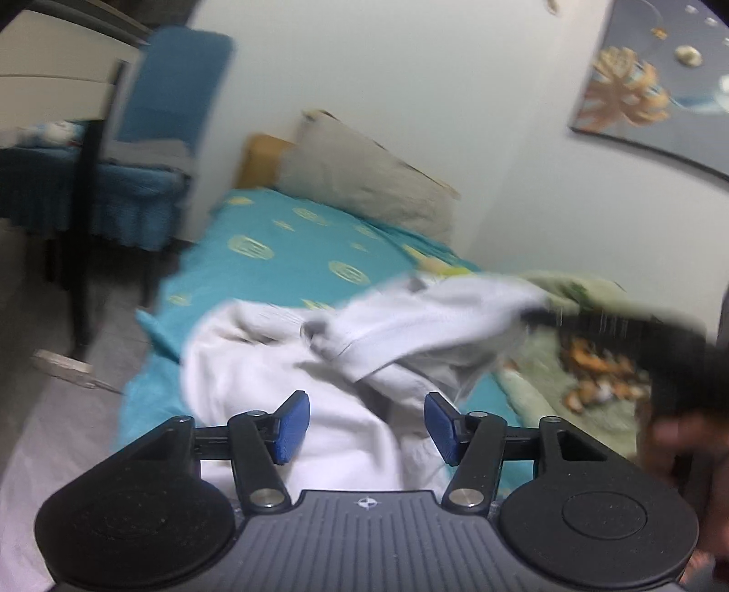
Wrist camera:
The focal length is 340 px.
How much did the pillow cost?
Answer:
The photo can't tell me what the pillow cost.
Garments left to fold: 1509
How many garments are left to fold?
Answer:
1509 garments
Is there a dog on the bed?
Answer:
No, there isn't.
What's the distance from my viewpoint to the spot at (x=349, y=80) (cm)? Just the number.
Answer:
106
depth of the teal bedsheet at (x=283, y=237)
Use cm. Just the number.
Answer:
69
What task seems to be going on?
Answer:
A piece of white cloth on a bed is being handled, perhaps to fold it.
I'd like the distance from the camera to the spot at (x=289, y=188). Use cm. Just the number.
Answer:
105
